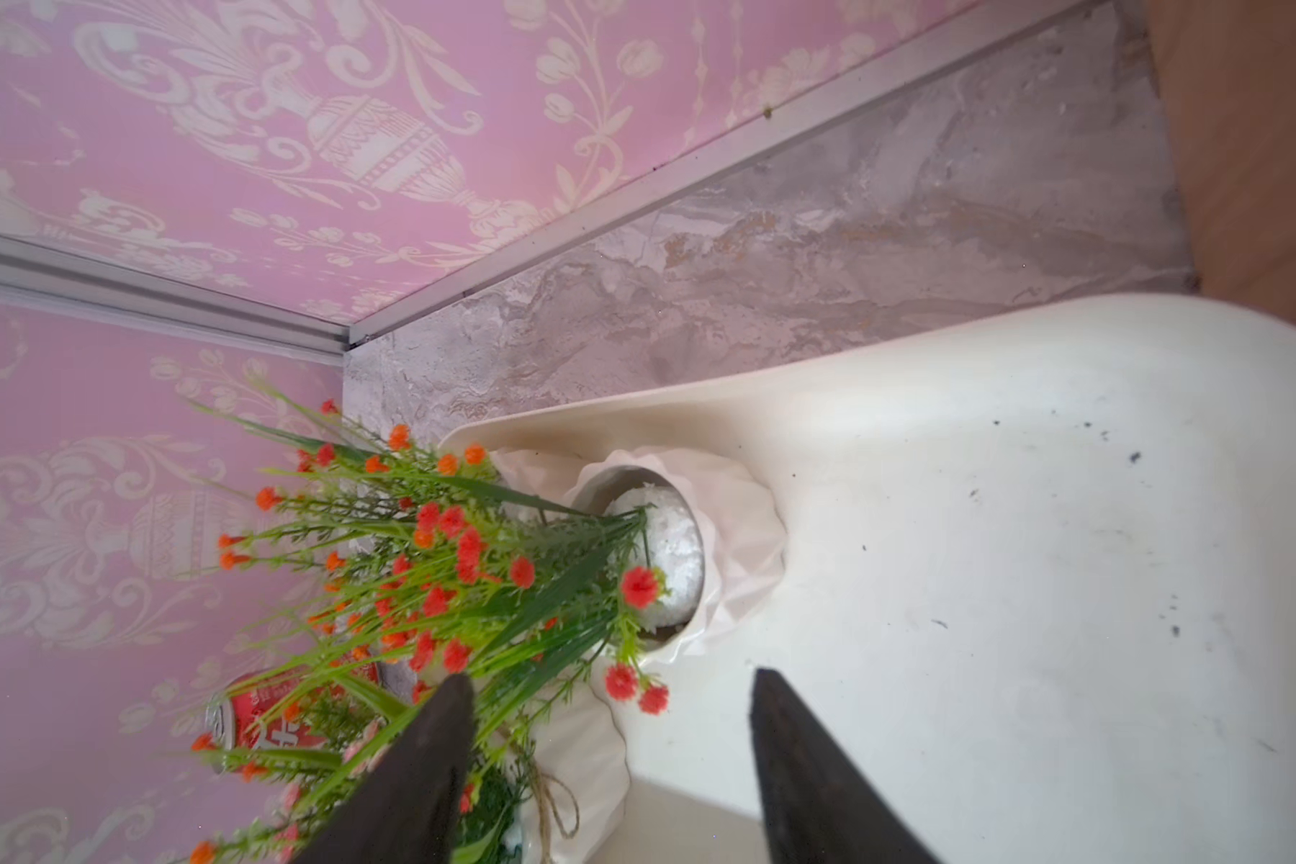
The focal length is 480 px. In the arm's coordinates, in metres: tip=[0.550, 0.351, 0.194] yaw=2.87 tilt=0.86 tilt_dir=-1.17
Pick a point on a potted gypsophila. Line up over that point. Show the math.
Potted gypsophila: at (487, 595)
Where the gripper would land: (820, 591)
Offset right in the image: about -0.070 m
Offset up in the image: about 0.009 m
Image right, in the arm's axes = (cos(yaw), sin(yaw)) = (cos(2.87), sin(2.87)) = (-0.963, 0.268)
Image up, in the arm's axes = (-sin(yaw), cos(yaw)) = (-0.268, -0.963)
Move = offset right * image right + offset up * image up = -0.070 * (-0.963, 0.268) + 0.009 * (-0.268, -0.963) = (0.065, -0.027) m
Target = tip + move = (0.550, 0.351) + (0.065, -0.027) = (0.615, 0.324) m
Length of the move = sqrt(0.065^2 + (-0.027)^2) = 0.070 m
Already lined up (within 0.02 m)? 0.070 >= 0.02, so no
